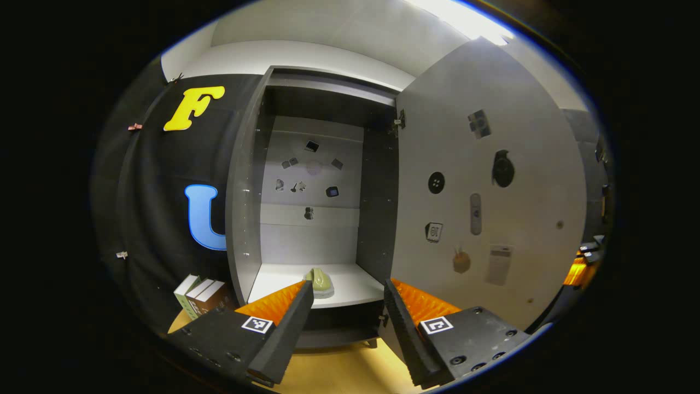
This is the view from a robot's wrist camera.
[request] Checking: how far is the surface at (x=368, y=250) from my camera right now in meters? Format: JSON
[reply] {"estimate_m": 0.555}
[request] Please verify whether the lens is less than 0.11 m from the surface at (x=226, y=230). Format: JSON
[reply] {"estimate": false}
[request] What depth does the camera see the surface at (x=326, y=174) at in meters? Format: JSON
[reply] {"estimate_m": 0.620}
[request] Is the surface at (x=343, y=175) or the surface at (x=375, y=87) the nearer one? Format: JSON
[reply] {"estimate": "surface at (x=375, y=87)"}
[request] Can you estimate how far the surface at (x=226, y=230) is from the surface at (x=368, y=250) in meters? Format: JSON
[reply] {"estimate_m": 0.435}
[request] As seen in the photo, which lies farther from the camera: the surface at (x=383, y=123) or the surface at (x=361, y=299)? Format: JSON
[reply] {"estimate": "surface at (x=383, y=123)"}
